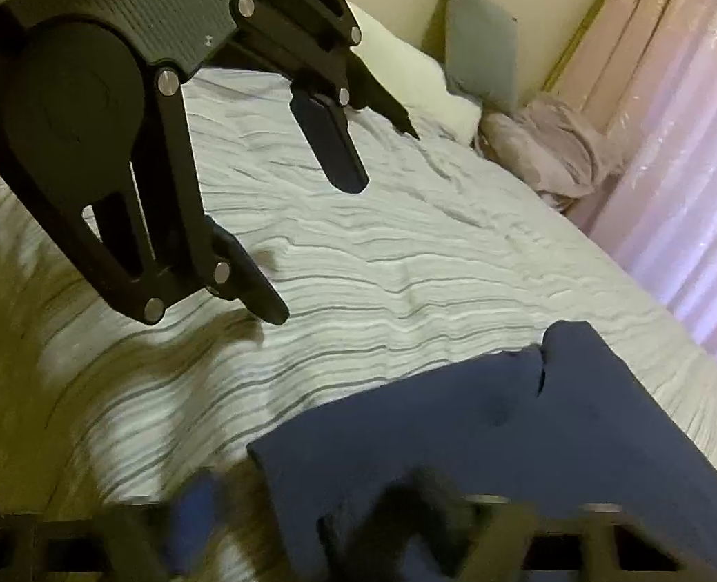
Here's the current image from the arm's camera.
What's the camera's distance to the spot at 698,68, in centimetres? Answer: Approximately 157 cm.
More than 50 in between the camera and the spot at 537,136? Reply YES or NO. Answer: YES.
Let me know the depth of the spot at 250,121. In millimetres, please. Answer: Approximately 453 mm.
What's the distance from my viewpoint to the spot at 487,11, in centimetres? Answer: Approximately 149 cm.
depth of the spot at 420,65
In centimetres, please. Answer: Approximately 140 cm.
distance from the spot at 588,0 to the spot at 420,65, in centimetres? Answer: Approximately 105 cm.
